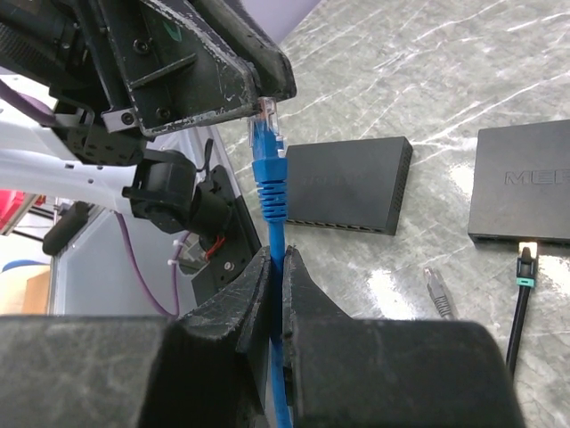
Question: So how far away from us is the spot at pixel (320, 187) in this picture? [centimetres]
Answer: 40.2 centimetres or so.

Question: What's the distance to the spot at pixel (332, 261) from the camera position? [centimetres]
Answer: That's 38.7 centimetres.

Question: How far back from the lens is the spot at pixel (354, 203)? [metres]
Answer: 0.366 metres.

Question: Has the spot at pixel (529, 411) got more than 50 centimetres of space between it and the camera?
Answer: No.

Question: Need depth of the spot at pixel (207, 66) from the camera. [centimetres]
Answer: Somewhere near 12.5 centimetres.

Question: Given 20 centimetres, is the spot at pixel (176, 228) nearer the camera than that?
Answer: No.

